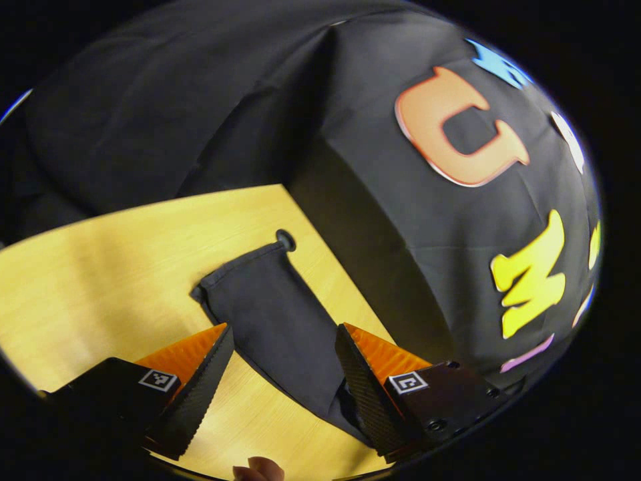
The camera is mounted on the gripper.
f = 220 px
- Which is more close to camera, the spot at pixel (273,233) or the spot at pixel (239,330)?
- the spot at pixel (239,330)
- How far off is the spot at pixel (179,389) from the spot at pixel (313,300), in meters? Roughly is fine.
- 0.32 metres
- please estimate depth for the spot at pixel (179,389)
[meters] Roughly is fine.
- 0.05 metres
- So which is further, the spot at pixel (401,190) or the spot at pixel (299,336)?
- the spot at pixel (401,190)
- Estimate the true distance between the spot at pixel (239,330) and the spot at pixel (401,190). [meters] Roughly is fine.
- 0.39 metres
